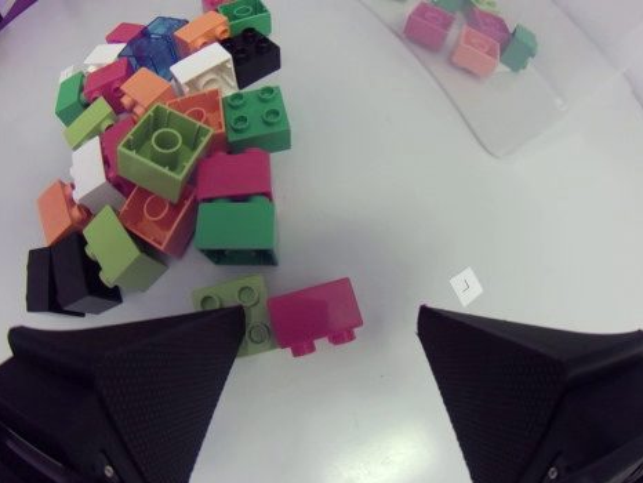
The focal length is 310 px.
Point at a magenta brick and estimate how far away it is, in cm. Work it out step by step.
Pixel: (315, 312)
Endpoints: (273, 330), (358, 306)
Apparent size = sqrt((358 - 273)^2 + (330 - 306)^2) = 88 px
Physical size ≈ 3.2 cm
Distance = focal length * physical size / apparent size = 310 * 3.2 / 88 = 11.3 cm
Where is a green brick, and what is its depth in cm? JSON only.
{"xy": [242, 291], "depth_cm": 12.3}
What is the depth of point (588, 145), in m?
0.204
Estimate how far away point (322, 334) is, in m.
0.108
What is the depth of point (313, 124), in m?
0.172
